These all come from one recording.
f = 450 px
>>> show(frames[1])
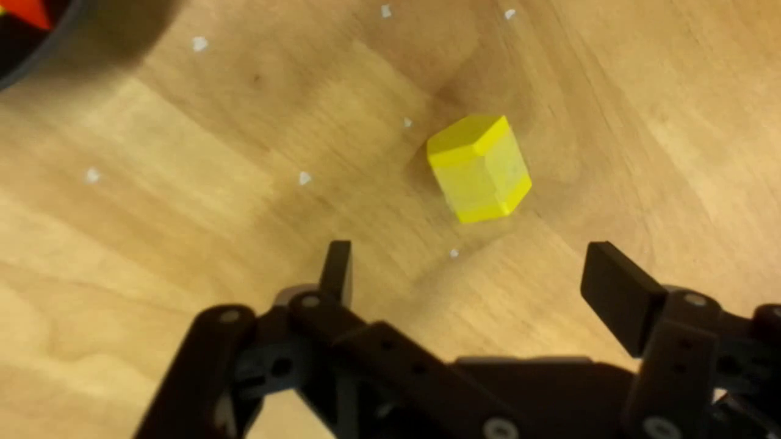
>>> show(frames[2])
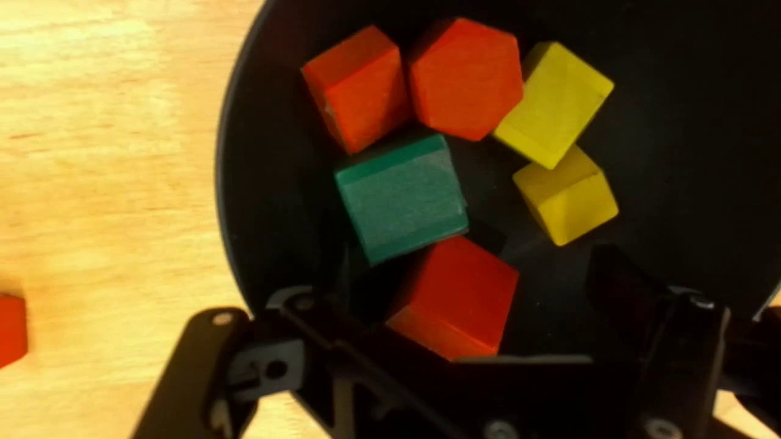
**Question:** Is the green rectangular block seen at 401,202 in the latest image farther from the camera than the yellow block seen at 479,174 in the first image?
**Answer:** no

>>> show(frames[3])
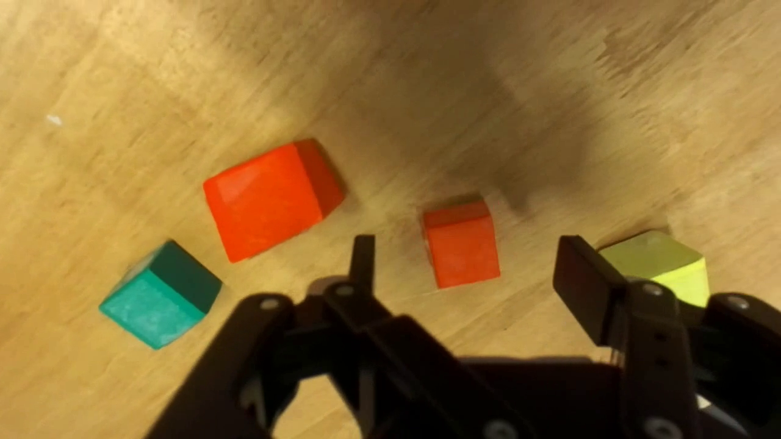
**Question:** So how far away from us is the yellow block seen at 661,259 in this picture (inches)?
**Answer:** 7.4

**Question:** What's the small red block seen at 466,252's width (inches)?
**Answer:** 1.1

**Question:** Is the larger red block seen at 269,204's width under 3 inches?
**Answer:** yes

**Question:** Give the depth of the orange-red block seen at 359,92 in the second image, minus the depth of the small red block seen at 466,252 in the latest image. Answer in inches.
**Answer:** -1.7

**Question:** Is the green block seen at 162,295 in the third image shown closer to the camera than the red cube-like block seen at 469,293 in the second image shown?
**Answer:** no

